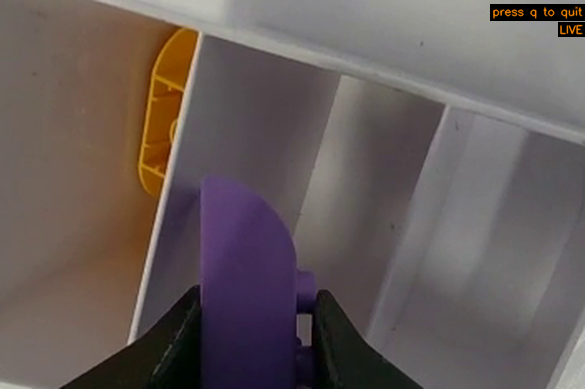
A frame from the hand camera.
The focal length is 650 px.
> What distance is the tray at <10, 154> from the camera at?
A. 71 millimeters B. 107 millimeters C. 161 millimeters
C.
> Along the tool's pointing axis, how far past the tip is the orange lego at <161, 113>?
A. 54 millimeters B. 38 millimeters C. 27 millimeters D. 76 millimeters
D.
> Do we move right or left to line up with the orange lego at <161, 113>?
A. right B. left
B.
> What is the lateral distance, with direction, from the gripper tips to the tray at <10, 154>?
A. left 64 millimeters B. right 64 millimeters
A.
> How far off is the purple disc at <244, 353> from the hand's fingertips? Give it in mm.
22 millimeters
